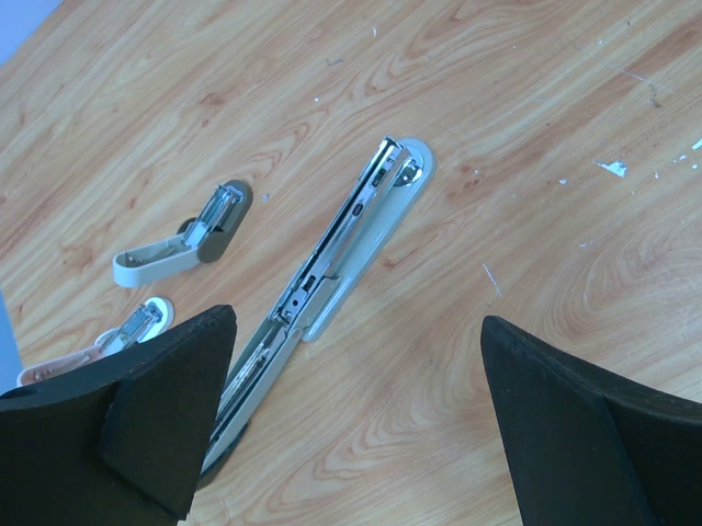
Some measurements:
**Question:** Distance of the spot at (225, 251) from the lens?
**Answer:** In this image, the depth of the spot at (225, 251) is roughly 0.331m.

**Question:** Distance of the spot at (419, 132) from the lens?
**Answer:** In this image, the depth of the spot at (419, 132) is roughly 0.290m.

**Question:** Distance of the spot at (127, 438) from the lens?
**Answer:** In this image, the depth of the spot at (127, 438) is roughly 0.084m.

